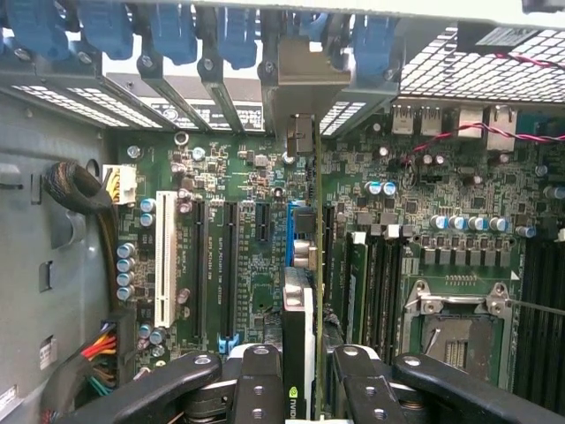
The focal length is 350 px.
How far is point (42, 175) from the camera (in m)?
0.163
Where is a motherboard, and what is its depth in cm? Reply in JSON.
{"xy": [428, 225], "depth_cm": 23.2}
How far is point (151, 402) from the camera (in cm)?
8.2
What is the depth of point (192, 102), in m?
0.152
